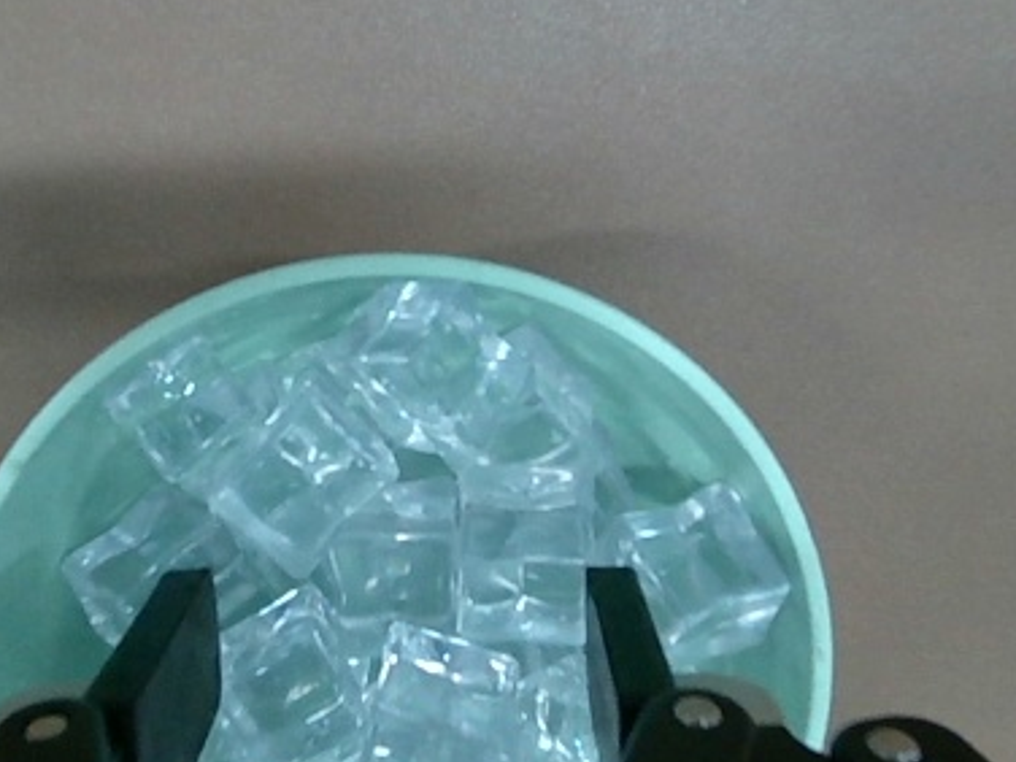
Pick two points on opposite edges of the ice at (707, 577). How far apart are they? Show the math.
Physical span ≈ 2.5 cm
Edge pixels: (671, 508), (744, 647)
Apparent span = sqrt((744 - 671)^2 + (647 - 508)^2) = 157 px
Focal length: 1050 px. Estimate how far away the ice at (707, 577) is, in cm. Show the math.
Depth = focal length * physical span / apparent span = 1050 * 2.5 / 157 = 16.7 cm
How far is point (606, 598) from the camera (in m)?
0.14
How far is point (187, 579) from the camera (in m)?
0.15
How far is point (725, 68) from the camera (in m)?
0.20
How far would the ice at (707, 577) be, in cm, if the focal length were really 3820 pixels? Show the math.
Depth = focal length * physical span / apparent span = 3820 * 2.5 / 157 = 60.8 cm
